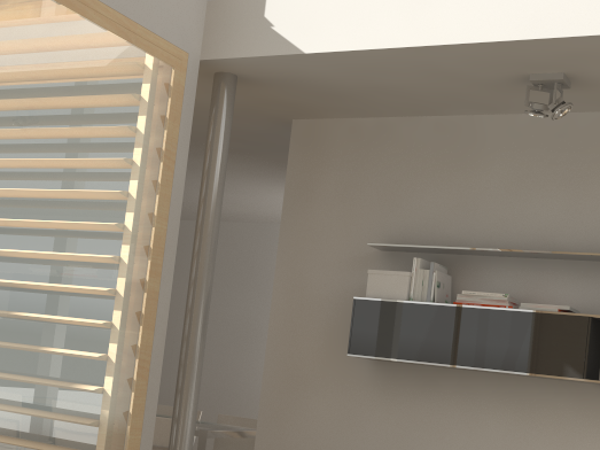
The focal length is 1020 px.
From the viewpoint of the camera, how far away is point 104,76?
14.4ft

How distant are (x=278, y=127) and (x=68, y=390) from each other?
2.57 m

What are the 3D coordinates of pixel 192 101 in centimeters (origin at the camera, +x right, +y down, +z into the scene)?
(-53, -60, 501)

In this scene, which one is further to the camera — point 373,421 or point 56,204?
point 373,421

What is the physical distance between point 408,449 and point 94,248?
208 cm

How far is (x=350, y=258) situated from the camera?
5.71 metres

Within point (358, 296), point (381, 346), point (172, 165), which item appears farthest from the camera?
point (358, 296)

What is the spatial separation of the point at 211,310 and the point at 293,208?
477 centimetres

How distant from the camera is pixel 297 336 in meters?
5.77

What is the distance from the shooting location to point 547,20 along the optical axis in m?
4.30

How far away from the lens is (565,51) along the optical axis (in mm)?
4412

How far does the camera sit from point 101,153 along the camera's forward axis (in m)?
4.39

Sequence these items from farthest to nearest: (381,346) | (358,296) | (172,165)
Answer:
(358,296), (381,346), (172,165)

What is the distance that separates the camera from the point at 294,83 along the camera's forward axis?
5.29 meters

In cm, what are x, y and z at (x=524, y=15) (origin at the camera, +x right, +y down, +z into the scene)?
(92, -86, 434)

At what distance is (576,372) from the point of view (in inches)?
188

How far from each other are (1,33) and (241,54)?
4.57 ft

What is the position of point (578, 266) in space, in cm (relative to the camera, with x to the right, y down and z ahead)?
(138, 21, 515)

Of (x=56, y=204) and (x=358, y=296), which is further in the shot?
(x=358, y=296)

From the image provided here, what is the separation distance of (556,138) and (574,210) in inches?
15.3

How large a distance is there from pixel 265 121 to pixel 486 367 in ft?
6.87

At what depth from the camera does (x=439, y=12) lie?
14.8 feet

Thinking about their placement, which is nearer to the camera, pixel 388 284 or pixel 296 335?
pixel 388 284
